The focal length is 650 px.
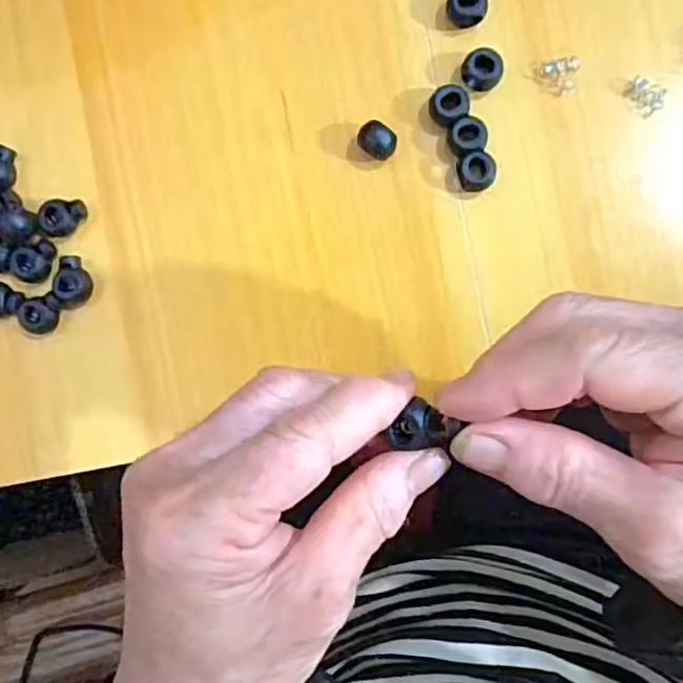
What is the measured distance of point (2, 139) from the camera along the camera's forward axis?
12.53 inches

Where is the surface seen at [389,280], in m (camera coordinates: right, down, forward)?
(0.022, -0.028, 0.301)

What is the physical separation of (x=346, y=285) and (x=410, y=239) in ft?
0.12

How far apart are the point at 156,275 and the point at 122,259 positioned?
0.061 ft

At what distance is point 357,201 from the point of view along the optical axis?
0.30 metres

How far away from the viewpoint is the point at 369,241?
0.30m

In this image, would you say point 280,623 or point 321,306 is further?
point 321,306

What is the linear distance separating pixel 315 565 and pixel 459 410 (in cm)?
5.8

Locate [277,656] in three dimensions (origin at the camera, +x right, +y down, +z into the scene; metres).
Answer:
(-0.017, 0.083, 0.171)

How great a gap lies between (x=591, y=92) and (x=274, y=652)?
262 mm

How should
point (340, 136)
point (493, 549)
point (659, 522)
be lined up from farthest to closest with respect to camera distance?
point (493, 549) → point (340, 136) → point (659, 522)

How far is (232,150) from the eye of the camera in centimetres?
30.8

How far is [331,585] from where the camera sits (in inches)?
6.91

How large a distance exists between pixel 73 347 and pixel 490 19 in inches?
9.78

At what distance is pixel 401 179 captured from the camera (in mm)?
300

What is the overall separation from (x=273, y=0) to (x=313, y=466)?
238mm

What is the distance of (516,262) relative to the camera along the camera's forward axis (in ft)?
0.97

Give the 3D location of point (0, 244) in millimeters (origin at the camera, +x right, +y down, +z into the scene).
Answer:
(-161, -46, 307)

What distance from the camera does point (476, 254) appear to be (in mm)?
297

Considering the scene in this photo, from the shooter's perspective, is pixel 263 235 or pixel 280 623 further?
pixel 263 235

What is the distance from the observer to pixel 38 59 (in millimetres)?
323

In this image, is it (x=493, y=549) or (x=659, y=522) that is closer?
(x=659, y=522)

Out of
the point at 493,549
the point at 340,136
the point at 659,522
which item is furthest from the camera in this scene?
the point at 493,549
